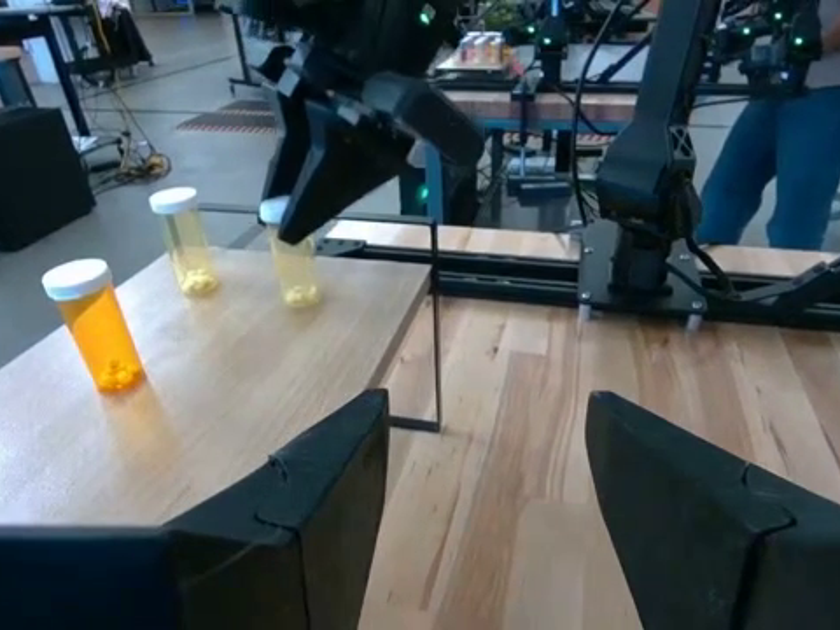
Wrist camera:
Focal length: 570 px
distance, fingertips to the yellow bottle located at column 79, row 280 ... 22cm
